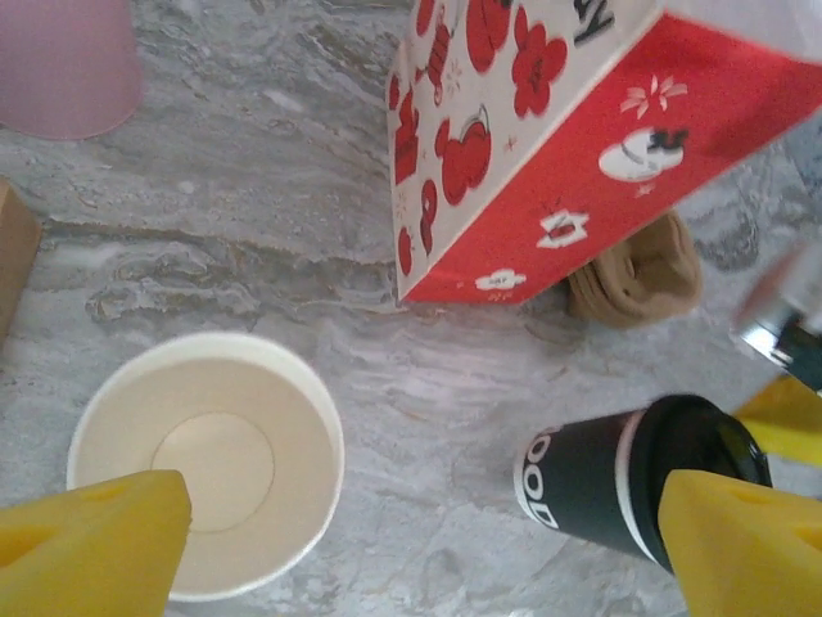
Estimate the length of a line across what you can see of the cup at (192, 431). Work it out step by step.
Actual size: about 8.8 cm
Edge pixels: (129, 363), (306, 553)
Size in the image = sqrt((306 - 129)^2 + (553 - 363)^2) = 260 px
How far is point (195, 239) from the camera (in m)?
0.35
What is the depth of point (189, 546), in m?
0.22
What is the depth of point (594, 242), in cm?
32.2
